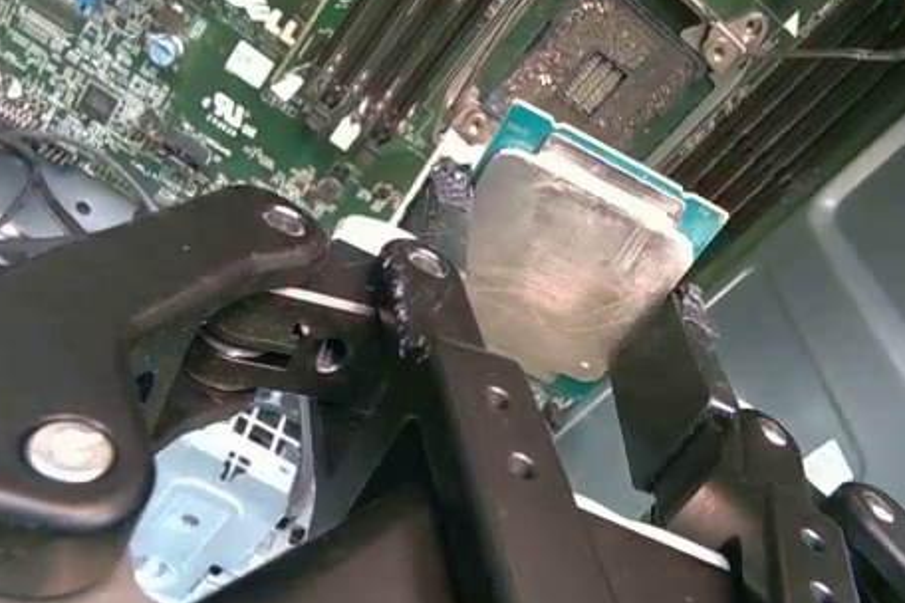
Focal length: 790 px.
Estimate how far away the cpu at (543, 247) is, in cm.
15.0
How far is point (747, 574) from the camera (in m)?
0.089
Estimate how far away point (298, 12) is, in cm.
25.6
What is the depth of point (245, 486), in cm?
26.5
